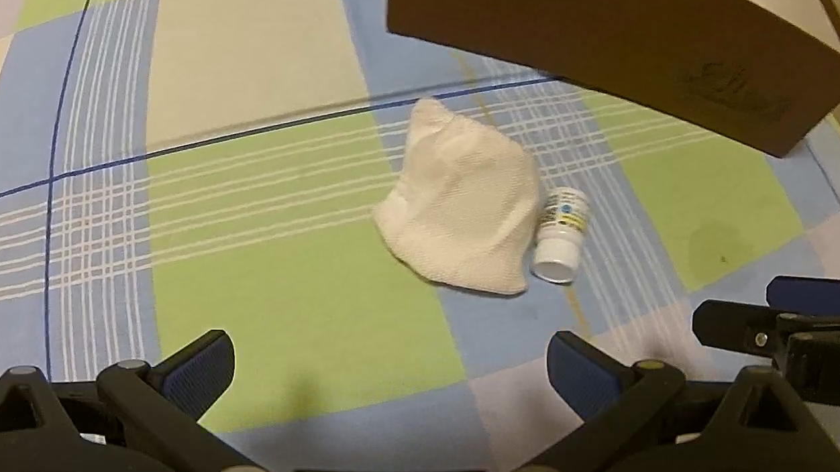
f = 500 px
The distance between the camera and the small bottle comes out to 25.0 cm.
The span of the small bottle along its longest direction is 5.2 cm.
